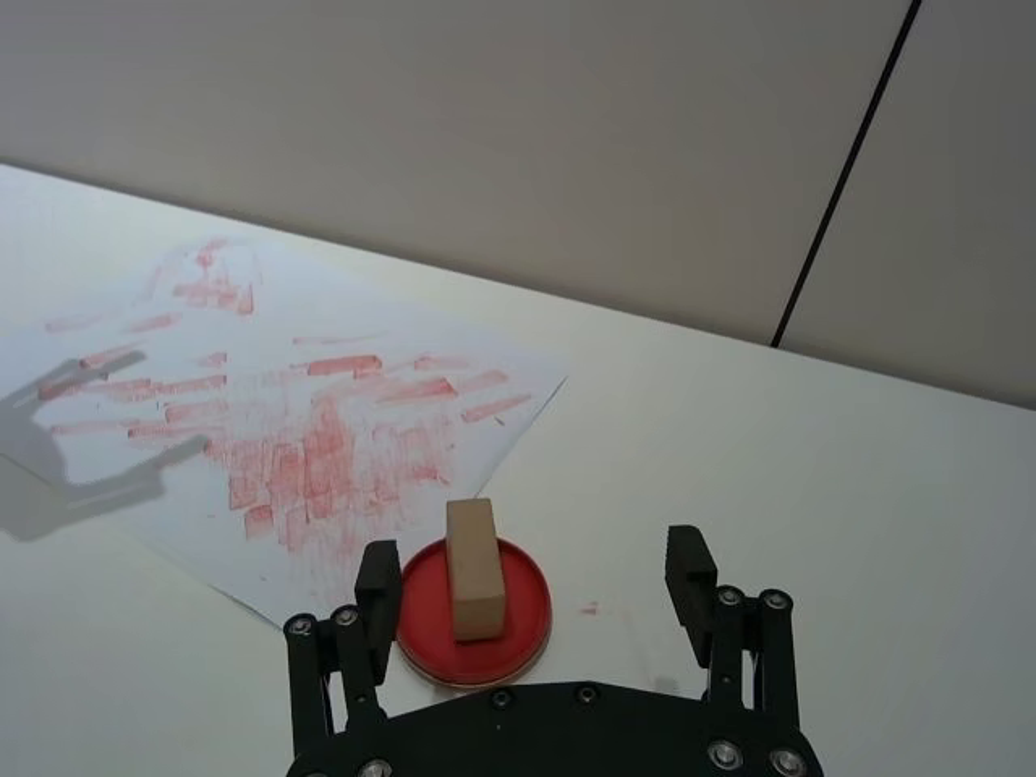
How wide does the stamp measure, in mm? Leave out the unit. 19
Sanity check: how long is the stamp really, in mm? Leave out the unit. 53
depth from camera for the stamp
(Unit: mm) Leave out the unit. 234
